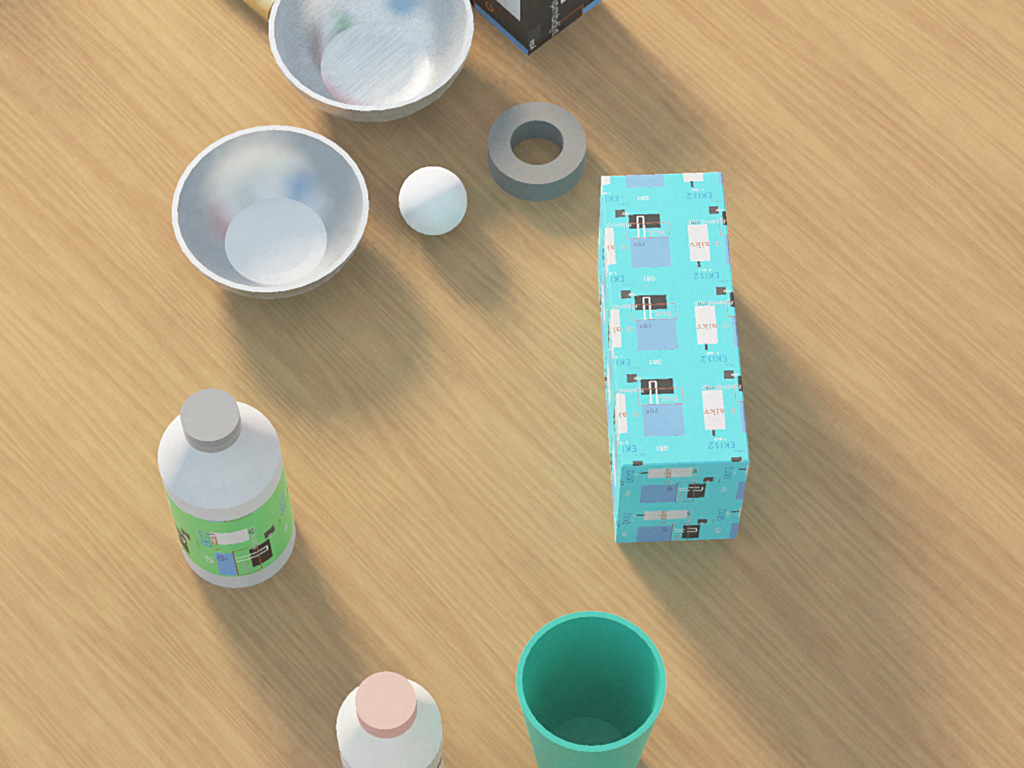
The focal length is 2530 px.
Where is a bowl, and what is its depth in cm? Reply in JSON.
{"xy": [270, 211], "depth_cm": 149.9}
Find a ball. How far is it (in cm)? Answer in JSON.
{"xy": [433, 201], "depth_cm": 146.4}
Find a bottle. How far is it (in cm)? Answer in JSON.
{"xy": [390, 725], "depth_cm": 123.1}
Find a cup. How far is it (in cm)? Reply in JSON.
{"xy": [590, 691], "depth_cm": 132.3}
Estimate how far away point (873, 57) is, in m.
1.555
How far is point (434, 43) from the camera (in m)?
1.550
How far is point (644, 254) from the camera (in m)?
1.376
